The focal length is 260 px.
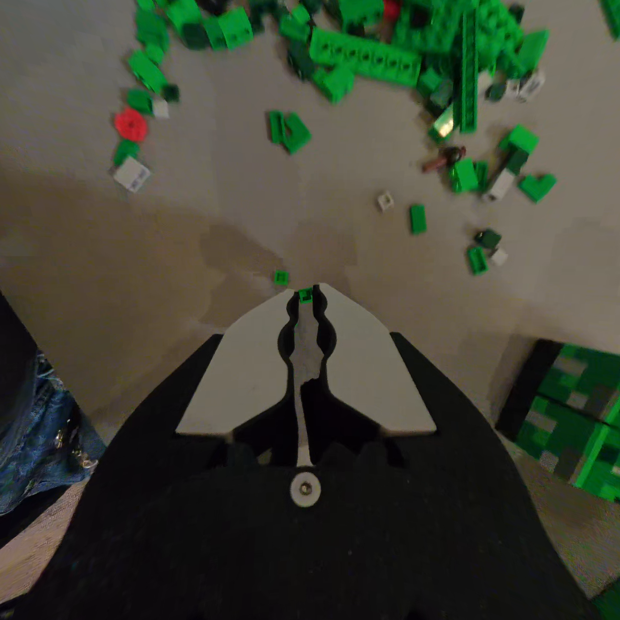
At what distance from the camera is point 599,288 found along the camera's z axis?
166 millimetres

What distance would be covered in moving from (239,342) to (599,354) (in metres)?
0.177

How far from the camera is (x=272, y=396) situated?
2.85 inches

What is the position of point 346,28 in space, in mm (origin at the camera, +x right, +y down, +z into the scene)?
(21, -162, 150)

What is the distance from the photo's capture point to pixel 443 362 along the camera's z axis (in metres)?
0.168

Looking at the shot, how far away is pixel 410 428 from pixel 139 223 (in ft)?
0.587

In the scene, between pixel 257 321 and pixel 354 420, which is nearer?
pixel 354 420

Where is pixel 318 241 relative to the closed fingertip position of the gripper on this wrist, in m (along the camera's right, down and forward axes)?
(0.007, -0.033, 0.017)

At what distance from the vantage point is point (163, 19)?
0.148 metres

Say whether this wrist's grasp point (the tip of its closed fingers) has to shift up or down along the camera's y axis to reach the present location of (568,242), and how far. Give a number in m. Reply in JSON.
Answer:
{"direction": "up", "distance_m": 0.033}

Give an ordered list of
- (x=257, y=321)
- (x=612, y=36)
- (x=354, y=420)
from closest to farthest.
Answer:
1. (x=354, y=420)
2. (x=257, y=321)
3. (x=612, y=36)

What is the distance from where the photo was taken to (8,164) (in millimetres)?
154

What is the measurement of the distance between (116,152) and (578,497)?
0.366 metres

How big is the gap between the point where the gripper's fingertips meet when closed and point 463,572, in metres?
0.118

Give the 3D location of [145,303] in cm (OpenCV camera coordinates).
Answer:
(-10.2, -0.4, 16.2)

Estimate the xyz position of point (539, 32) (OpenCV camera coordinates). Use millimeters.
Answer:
(128, -155, 145)

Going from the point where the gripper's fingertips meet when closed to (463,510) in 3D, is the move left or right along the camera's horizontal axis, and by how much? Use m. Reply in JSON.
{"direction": "right", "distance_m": 0.029}

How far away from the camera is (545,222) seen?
0.533 feet

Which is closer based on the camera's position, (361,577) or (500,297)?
(361,577)

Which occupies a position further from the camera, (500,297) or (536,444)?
(500,297)

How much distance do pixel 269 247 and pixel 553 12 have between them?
0.217 meters

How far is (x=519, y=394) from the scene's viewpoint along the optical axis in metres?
0.163

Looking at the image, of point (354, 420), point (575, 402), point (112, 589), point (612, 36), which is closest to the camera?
point (112, 589)

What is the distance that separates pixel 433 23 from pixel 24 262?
27.2 cm

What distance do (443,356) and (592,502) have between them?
5.67 inches

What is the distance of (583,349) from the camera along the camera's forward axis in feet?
0.460

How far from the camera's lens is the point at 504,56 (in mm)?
149
